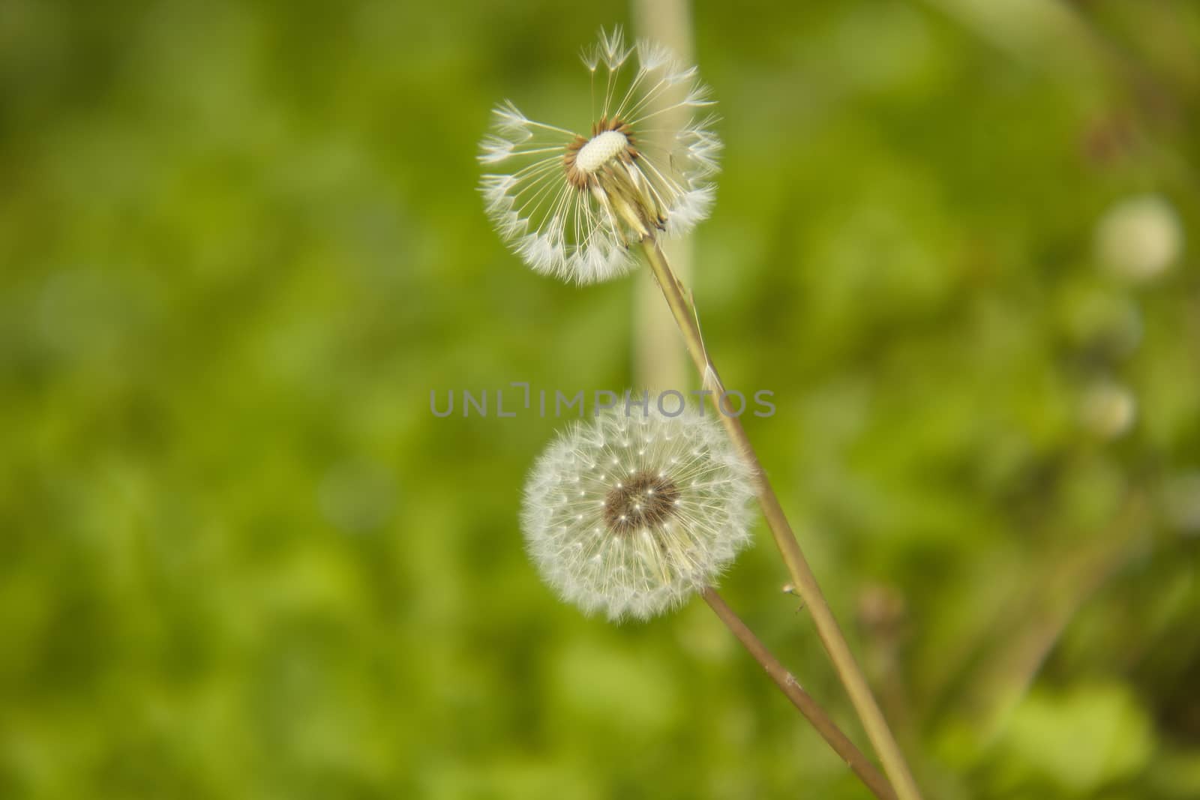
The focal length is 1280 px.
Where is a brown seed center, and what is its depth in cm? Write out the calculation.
Location: (640, 504)
Edge pixels: (604, 519), (677, 486)
Size in the image = sqrt((677 - 604)**2 + (519 - 486)**2) = 80 px
Actual size ~ 1.3 cm
Distance from the camera = focal length * actual size / size in the image = 1280 * 1.3 / 80 = 20.8 cm
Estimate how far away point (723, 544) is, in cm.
19.2
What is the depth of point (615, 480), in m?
0.208
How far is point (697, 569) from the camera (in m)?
0.183
